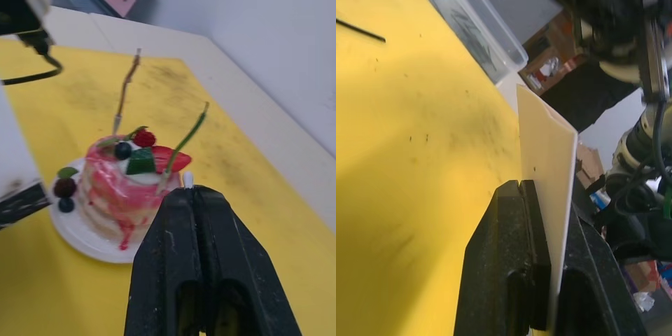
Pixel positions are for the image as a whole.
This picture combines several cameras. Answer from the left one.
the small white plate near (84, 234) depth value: 8.7 inches
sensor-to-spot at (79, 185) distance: 8.9 inches
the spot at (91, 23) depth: 23.2 inches
